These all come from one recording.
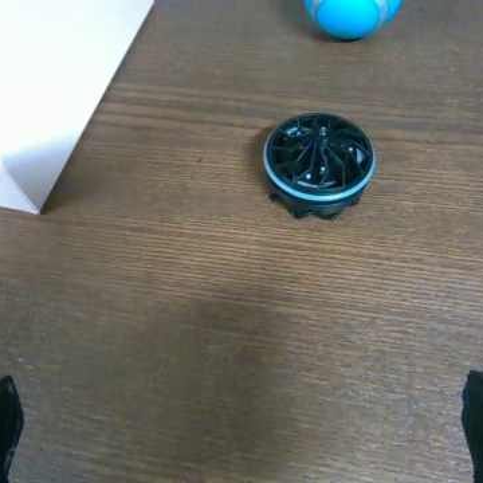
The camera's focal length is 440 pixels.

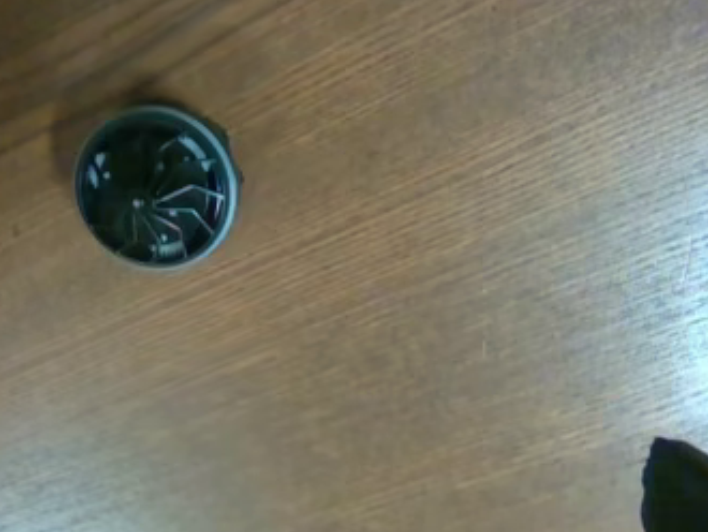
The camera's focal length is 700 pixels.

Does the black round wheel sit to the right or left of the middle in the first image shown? Right.
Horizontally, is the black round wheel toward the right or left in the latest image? Left.
